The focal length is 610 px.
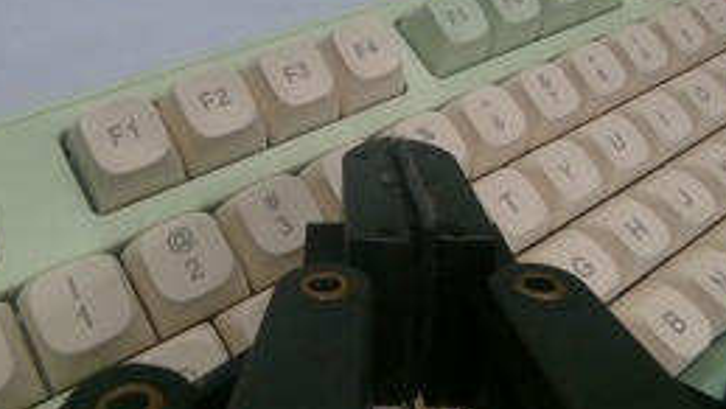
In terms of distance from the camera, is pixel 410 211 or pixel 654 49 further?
pixel 654 49

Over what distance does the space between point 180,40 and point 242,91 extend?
6.8 cm

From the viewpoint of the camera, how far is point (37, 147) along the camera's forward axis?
0.374 ft

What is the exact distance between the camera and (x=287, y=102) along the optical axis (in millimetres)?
124

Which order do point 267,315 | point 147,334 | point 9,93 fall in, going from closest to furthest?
point 267,315 → point 147,334 → point 9,93

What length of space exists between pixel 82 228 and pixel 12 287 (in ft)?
0.05

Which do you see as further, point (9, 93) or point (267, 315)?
point (9, 93)

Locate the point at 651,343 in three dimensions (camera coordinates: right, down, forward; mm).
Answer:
(55, 26, 119)

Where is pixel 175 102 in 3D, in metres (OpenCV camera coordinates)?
(-0.037, -0.020, 0.116)

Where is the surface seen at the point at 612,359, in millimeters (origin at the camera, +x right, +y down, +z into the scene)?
(25, 15, 62)

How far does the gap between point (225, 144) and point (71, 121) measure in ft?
0.10

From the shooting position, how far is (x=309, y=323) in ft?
0.22

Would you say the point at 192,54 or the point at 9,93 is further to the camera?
the point at 192,54

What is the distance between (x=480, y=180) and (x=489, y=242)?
57mm

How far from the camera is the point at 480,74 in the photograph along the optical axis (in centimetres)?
15.4

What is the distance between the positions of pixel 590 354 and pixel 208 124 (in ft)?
0.27

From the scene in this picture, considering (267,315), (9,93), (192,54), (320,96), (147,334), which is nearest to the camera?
(267,315)

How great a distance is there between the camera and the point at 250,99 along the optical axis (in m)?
0.12

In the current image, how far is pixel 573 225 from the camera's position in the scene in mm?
139

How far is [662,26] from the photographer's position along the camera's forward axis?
172 mm

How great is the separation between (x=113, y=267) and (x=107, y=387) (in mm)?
44

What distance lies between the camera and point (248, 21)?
18.7 centimetres

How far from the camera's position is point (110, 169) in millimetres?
107
